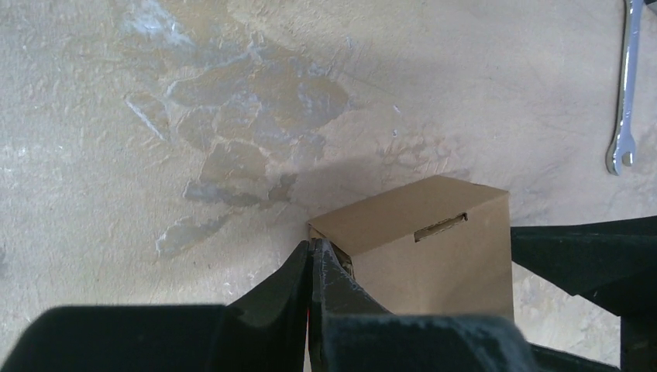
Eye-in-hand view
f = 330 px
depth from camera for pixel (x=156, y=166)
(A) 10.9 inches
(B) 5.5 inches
B
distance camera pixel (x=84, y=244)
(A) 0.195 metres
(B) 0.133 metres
B
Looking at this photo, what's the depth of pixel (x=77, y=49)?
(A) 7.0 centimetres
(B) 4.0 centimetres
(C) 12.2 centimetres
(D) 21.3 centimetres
C
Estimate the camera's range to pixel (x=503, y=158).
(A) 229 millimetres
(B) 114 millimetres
A
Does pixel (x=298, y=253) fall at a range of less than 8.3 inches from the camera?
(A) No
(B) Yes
B
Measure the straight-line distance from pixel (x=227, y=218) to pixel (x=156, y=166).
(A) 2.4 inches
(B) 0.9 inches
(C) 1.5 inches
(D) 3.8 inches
C
